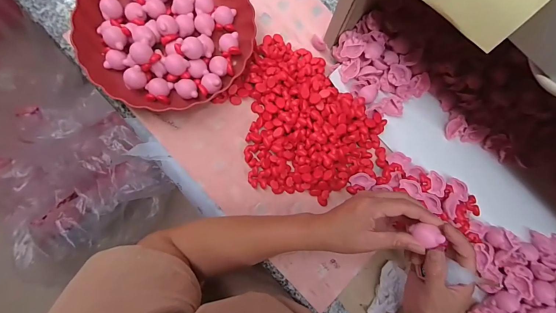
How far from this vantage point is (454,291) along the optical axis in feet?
1.012

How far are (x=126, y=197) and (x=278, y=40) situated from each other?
2.230 feet

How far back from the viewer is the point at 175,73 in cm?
40.6

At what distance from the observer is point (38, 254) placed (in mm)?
836

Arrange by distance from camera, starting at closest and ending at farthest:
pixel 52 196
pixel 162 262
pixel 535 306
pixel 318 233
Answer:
pixel 162 262 → pixel 318 233 → pixel 535 306 → pixel 52 196

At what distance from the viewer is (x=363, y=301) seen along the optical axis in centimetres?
40.1

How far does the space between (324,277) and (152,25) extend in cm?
44.4

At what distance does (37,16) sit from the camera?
1.431 ft

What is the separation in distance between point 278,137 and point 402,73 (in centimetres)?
20.8

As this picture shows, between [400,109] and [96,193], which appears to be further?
[96,193]

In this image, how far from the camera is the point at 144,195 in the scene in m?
0.873

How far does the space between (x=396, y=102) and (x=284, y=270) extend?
0.988ft

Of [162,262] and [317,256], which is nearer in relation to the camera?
[162,262]

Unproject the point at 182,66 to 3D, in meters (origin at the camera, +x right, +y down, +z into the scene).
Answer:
(-0.135, -0.127, 0.403)

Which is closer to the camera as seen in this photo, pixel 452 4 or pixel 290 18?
pixel 452 4

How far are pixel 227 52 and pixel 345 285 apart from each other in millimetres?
385

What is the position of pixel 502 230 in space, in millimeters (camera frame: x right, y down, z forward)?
(333, 110, 407)

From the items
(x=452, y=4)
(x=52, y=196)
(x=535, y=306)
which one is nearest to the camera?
(x=452, y=4)

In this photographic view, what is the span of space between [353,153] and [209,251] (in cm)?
24.5

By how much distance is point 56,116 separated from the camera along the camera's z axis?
745mm

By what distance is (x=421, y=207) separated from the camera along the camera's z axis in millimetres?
309

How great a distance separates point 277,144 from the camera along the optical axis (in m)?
0.406

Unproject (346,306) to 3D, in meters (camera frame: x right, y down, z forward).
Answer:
(0.098, 0.215, 0.398)
